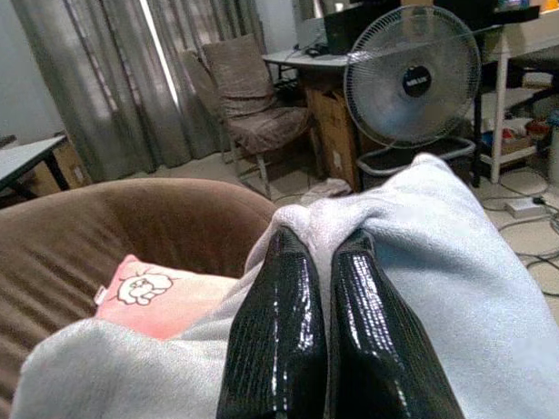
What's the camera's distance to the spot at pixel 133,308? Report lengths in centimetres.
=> Roughly 56.6 centimetres from the viewpoint.
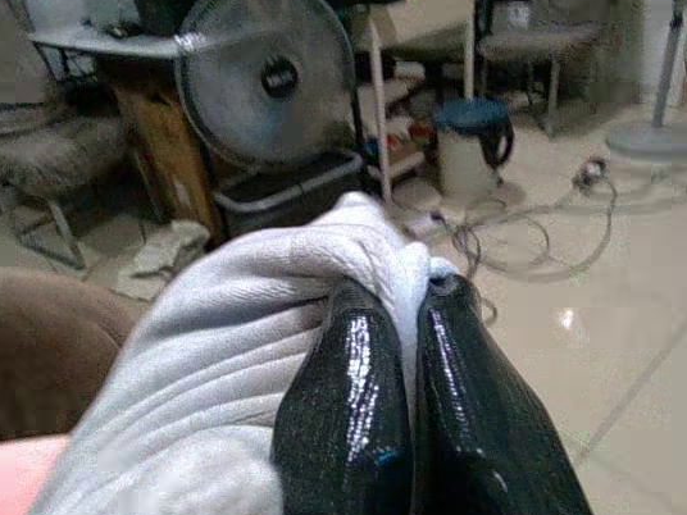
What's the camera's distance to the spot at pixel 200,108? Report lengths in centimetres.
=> Roughly 121.3 centimetres from the viewpoint.
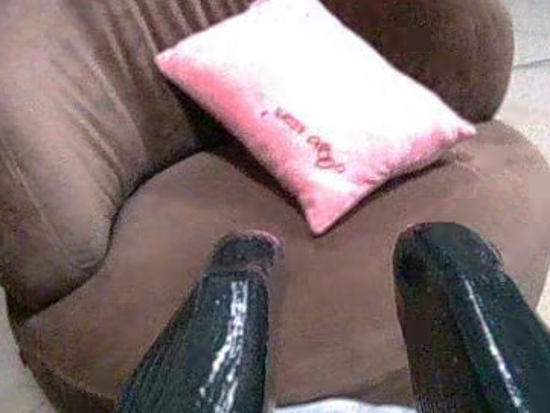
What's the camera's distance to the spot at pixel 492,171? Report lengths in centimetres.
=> Roughly 84.5 centimetres from the viewpoint.
